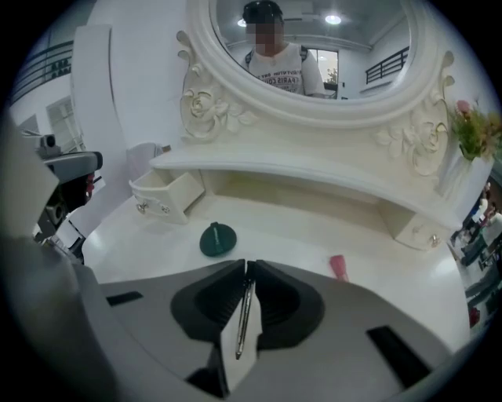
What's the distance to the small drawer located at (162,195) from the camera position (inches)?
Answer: 6.2 inches
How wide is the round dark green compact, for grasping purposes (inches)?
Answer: 2.1 inches
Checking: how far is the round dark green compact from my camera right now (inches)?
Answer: 6.2 inches
